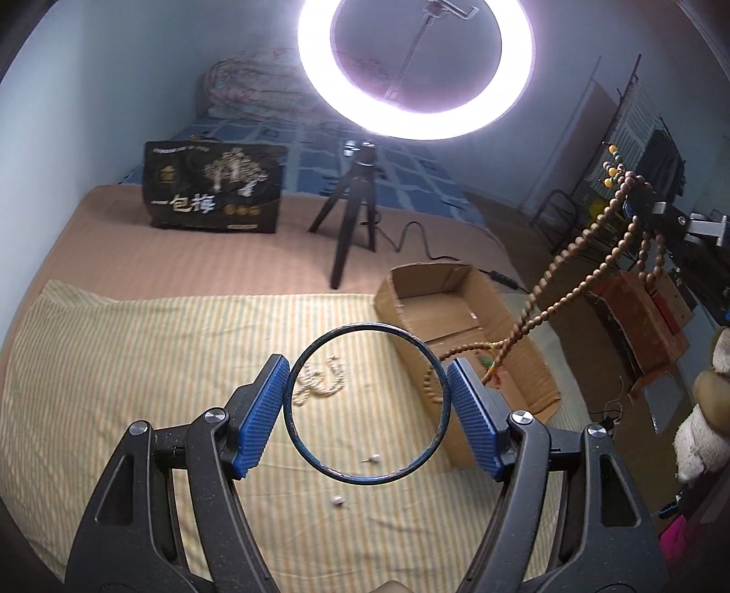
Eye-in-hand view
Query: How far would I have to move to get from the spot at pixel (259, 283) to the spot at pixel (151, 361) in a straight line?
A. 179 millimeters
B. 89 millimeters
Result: A
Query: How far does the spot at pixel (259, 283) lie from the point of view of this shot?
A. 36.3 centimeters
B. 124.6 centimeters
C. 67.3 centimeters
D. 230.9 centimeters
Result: A
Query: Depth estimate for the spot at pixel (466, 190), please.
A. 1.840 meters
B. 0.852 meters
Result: A
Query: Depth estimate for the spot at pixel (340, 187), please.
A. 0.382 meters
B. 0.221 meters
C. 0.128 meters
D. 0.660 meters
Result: A
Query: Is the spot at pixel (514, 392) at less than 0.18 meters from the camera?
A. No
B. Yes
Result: A
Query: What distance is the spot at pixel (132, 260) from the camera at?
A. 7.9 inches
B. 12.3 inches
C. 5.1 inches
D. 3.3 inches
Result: B
